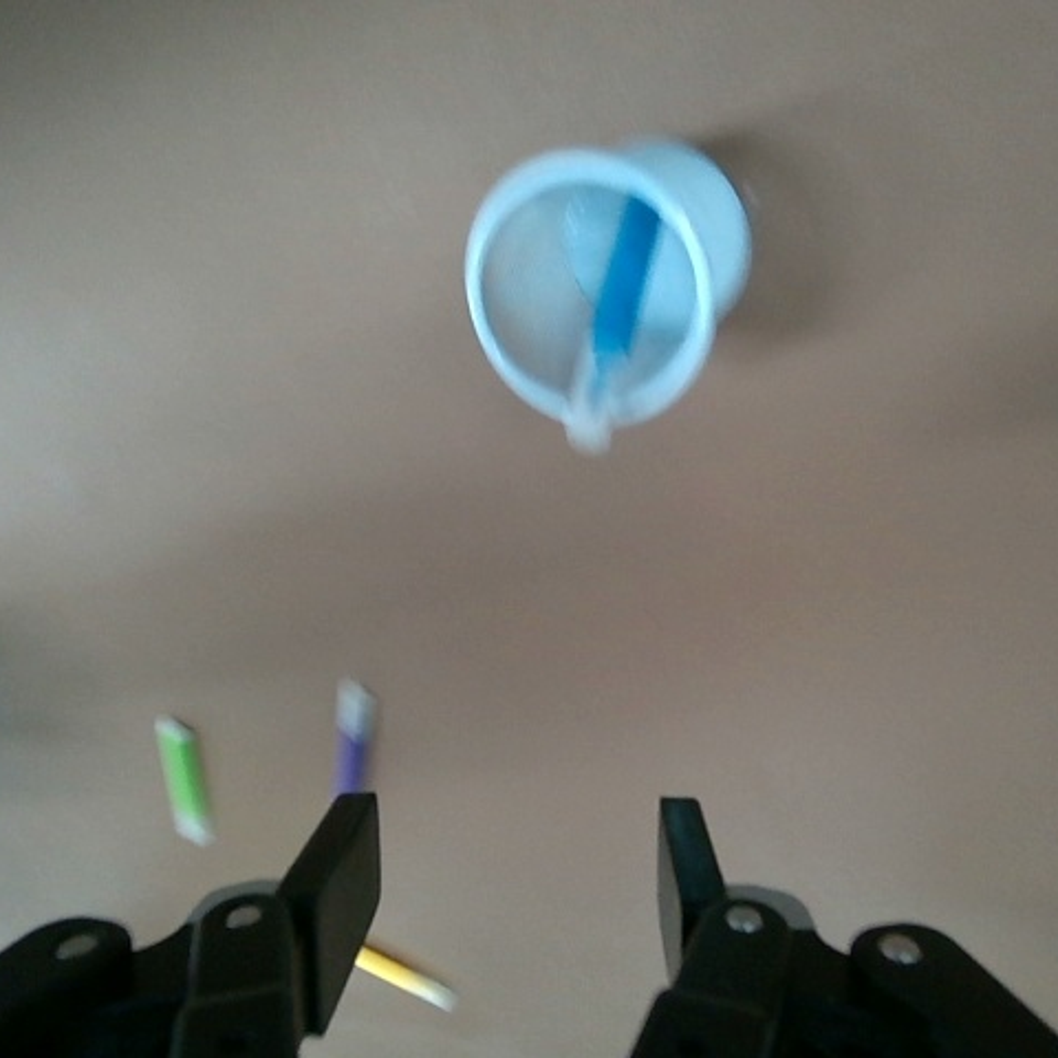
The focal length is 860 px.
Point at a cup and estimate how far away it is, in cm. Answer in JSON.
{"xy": [510, 331], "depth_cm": 32.6}
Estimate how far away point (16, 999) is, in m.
0.097
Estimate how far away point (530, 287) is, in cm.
34.6
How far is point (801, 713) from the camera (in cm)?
47.4
